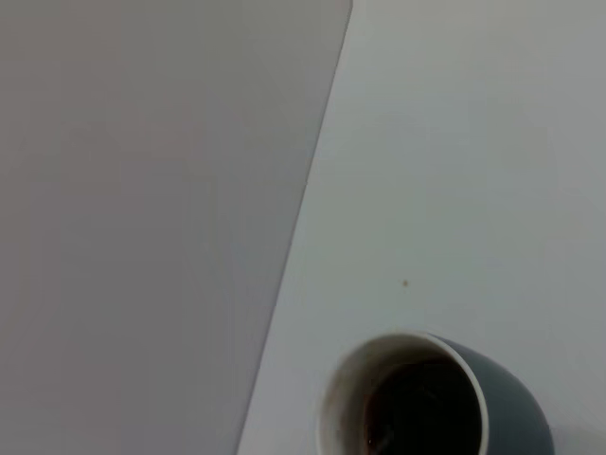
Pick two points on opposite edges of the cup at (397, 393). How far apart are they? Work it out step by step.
Actual span ≈ 10.5 cm
Endpoints: (325, 393), (530, 393)
Span in the image = 530 - 325 = 205 px
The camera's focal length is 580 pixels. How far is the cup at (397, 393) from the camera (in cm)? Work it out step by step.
Depth = focal length × actual span / span in the image = 580 × 10.5 / 205 = 29.7 cm
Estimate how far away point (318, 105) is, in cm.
48.4
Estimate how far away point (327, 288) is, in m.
0.408
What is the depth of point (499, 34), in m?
0.409
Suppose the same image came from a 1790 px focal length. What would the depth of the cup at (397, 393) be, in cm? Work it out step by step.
Depth = focal length × actual span / span in the image = 1790 × 10.5 / 205 = 91.7 cm
